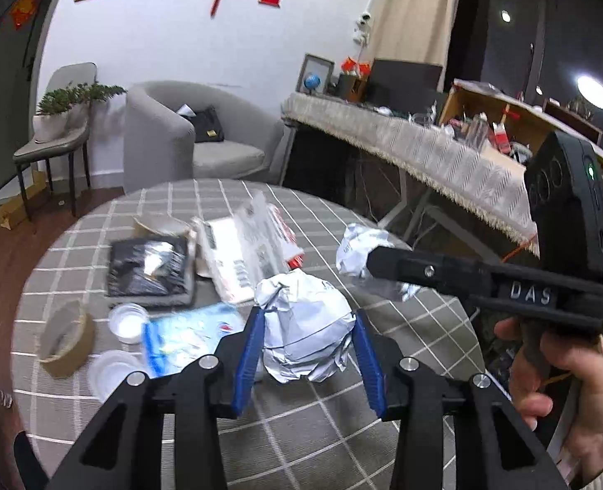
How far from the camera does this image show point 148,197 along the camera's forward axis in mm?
300

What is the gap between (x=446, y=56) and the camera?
0.936m

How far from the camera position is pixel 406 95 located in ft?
4.047

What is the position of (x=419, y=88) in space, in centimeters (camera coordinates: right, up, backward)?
(66.7, 90.2, -113.9)

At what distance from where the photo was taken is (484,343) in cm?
92.4

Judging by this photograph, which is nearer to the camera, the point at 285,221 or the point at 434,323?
the point at 434,323

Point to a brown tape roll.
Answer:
(67, 340)

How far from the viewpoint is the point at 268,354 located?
0.112 metres

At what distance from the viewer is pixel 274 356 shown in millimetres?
111

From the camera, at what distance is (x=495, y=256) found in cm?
79.4

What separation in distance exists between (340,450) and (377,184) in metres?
1.589

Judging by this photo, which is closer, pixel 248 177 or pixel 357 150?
pixel 248 177

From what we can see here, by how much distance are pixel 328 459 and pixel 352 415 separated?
3.7 centimetres

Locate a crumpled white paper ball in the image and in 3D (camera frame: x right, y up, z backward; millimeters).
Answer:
(305, 331), at (2, -38, -107)

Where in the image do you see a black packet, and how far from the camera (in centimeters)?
(147,272), 16.6 centimeters

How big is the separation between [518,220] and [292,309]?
0.743 metres

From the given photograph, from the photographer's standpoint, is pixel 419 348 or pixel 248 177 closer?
pixel 419 348

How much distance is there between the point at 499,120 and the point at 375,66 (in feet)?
3.214

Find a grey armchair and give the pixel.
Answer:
[193,141]

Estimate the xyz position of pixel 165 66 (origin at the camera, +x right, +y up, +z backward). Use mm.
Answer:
(-788, 1028, -1040)

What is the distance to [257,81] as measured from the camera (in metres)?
1.369

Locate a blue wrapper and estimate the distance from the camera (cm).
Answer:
(185, 335), 14.2 cm

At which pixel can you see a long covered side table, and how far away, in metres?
[434, 154], 0.752 metres
